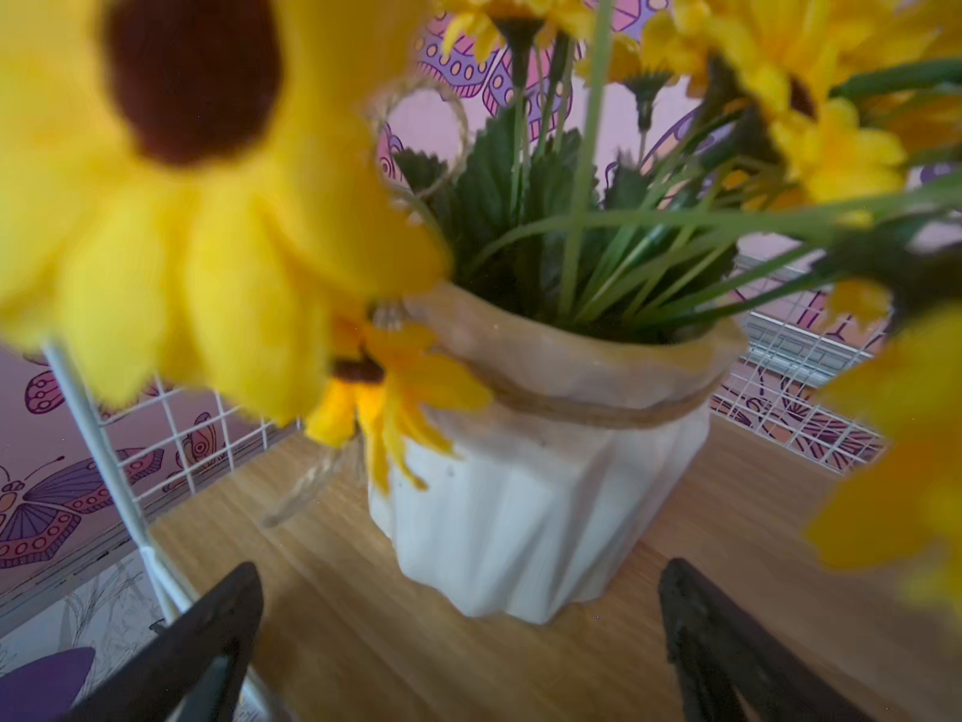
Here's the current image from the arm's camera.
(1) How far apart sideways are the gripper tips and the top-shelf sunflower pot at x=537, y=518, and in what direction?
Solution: Right: 1.5 cm.
